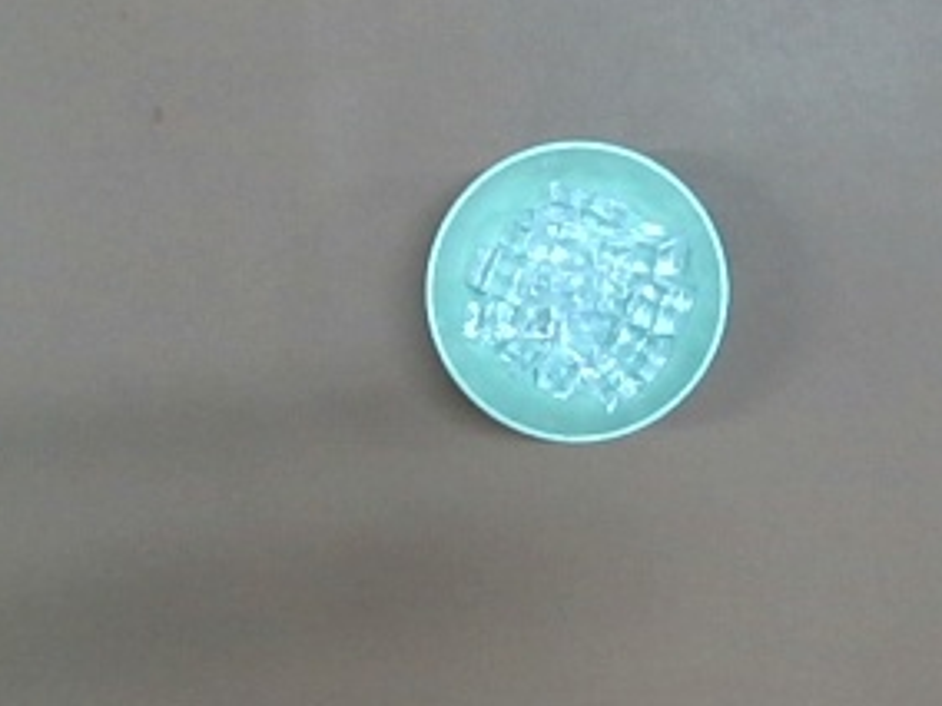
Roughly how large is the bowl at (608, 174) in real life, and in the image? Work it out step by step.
True size ≈ 13.5 cm
Edge pixels: (471, 185), (684, 398)
Size in pixels = √((684 − 471)² + (398 − 185)²) = 301 px
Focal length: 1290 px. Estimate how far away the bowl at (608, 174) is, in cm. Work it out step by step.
Distance = focal length × true size ÷ size in pixels = 1290 × 13.5 ÷ 301 = 57.9 cm
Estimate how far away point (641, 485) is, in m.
0.634
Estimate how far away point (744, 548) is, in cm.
63.9
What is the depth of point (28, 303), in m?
0.622
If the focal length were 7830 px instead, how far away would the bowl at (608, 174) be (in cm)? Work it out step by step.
Distance = focal length × true size ÷ size in pixels = 7830 × 13.5 ÷ 301 = 351.2 cm
